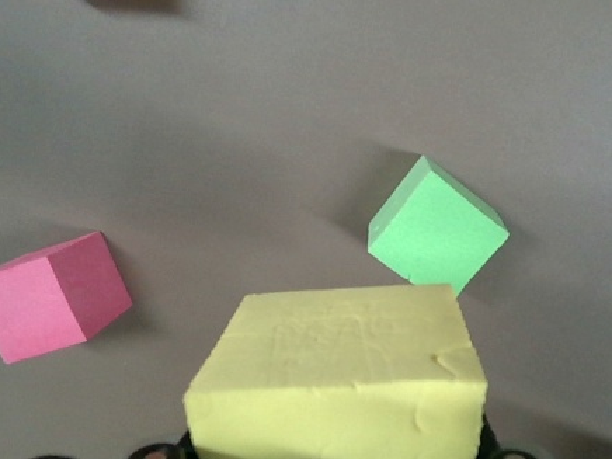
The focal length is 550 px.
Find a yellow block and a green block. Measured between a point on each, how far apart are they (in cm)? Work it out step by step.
Yellow block: pixel (333, 403), depth ≈ 11.2 cm
Green block: pixel (437, 233), depth ≈ 31.2 cm
Difference across the image ≈ 5.1 cm
Depth difference = 31.2 - 11.2 = 20.0 cm
Straight-line distance = √(difference across the image² + depth difference²) = √(5.1² + 20.0²) = 20.6 cm
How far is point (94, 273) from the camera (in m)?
0.366
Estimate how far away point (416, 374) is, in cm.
11.4
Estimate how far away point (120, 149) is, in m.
0.370
